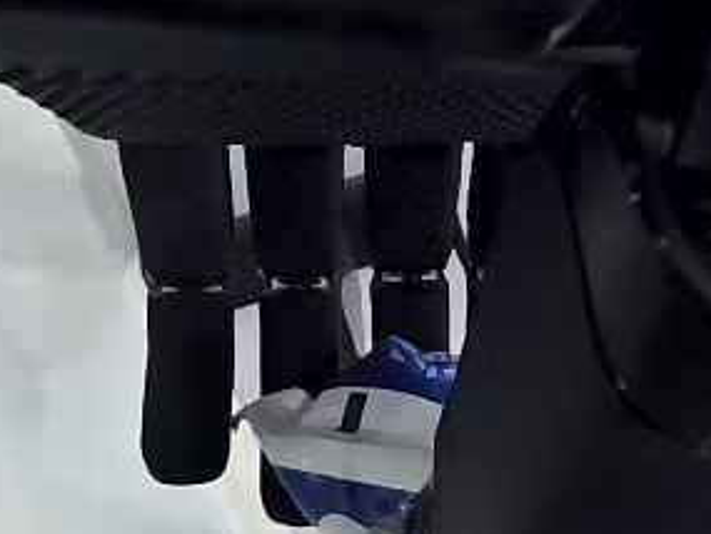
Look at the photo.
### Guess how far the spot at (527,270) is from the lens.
6.1 cm

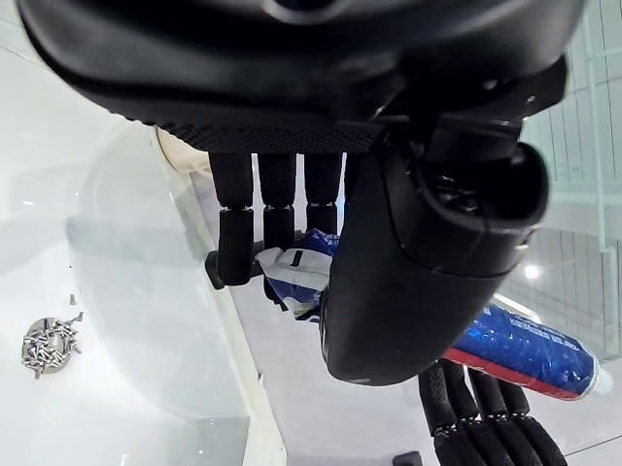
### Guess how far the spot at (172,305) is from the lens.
41.0 cm

